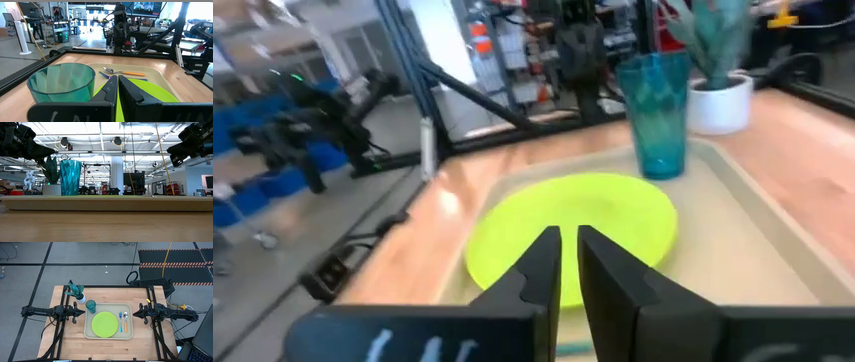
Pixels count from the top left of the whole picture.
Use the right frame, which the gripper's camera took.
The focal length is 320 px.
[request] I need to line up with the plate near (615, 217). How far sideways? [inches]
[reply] right 3.2
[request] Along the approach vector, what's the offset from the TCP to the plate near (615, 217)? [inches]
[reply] 9.4
